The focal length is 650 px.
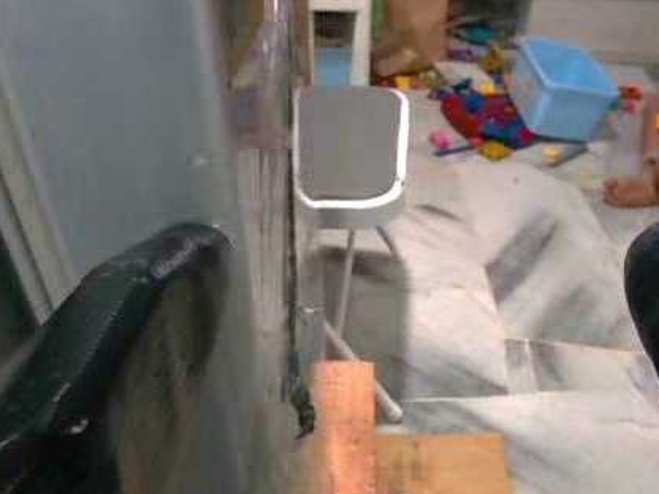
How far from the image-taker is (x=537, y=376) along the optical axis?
1105mm

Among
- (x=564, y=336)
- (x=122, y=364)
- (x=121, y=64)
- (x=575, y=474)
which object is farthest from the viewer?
(x=564, y=336)

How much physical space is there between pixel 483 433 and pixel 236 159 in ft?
3.27

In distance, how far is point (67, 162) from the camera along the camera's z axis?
101 mm

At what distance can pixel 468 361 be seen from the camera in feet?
3.72

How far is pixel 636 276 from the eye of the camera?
3.87 inches

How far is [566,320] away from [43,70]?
4.064ft

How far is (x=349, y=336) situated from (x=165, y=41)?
1.11 metres

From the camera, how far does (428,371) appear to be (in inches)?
44.09

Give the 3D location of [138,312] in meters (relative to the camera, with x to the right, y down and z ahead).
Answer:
(-0.021, 0.007, 0.075)

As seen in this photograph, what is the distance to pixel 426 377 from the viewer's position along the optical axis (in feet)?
3.63

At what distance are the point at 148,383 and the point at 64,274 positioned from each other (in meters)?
0.04

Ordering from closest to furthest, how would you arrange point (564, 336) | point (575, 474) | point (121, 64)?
point (121, 64) → point (575, 474) → point (564, 336)

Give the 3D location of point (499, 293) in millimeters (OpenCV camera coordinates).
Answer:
(343, 96, 1274)

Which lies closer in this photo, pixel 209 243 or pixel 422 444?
pixel 209 243

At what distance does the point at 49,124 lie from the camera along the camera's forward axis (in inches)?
3.87

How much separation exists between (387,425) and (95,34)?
3.288 ft

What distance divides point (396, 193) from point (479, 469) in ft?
1.46

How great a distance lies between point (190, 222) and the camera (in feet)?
0.34

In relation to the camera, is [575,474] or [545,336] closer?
[575,474]

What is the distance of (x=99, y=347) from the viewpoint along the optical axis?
6.9cm

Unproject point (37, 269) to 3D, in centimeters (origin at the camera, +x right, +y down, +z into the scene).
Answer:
(-4.8, 0.4, 11.1)

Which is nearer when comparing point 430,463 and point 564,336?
point 430,463
